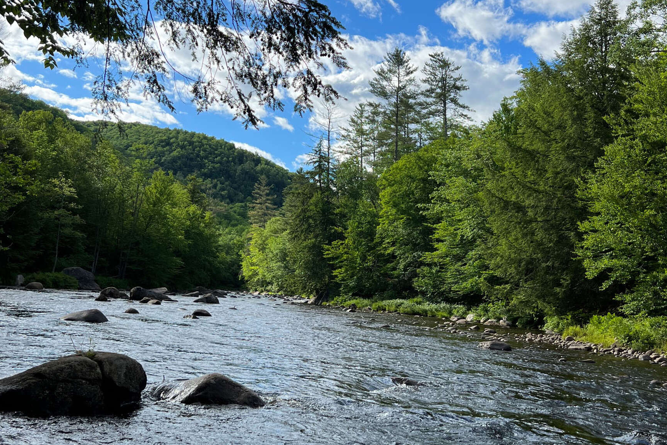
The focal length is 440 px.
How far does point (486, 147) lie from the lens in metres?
27.6

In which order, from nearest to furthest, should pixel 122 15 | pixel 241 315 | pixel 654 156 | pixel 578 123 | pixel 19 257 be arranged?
pixel 122 15, pixel 654 156, pixel 578 123, pixel 241 315, pixel 19 257

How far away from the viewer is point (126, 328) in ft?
46.7

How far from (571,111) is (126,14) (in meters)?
20.2

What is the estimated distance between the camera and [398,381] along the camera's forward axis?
929 cm

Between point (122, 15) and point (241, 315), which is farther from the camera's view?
point (241, 315)

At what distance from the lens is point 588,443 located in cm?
610

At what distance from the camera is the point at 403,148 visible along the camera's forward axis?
50.3 metres

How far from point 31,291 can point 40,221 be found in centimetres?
1168

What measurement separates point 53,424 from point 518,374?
979 centimetres

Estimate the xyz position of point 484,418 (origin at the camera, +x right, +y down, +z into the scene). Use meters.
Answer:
(2.42, 3.14, 7.04)

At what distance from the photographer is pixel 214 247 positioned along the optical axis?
65.7 m

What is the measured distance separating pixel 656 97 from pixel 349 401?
15.4m

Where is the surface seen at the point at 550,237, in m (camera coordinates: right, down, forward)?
(9.83, 0.70, 20.02)

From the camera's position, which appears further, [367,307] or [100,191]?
[100,191]

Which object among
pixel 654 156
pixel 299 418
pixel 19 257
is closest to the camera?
pixel 299 418

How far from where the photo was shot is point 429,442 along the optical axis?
5816 mm

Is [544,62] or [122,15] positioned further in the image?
[544,62]

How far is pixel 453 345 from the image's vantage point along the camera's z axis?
15265mm

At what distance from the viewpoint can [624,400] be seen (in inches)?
342

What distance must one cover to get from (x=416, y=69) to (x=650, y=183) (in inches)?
1469

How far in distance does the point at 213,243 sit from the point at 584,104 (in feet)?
180

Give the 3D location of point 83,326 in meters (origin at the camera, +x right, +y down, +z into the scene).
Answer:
(-7.77, 3.24, 13.52)
